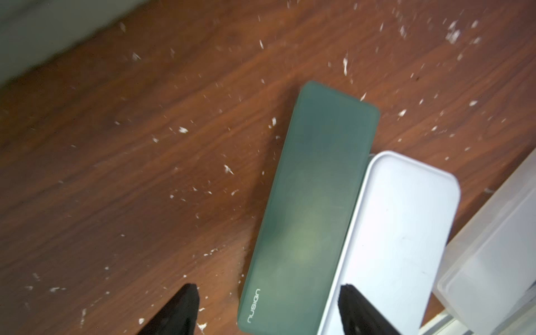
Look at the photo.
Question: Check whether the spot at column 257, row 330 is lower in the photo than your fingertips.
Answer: Yes.

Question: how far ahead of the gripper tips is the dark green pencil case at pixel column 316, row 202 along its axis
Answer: Around 0.064 m.

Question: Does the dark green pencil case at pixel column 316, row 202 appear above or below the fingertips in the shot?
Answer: Above.

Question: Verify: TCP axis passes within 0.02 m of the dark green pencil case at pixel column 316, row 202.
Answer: No.

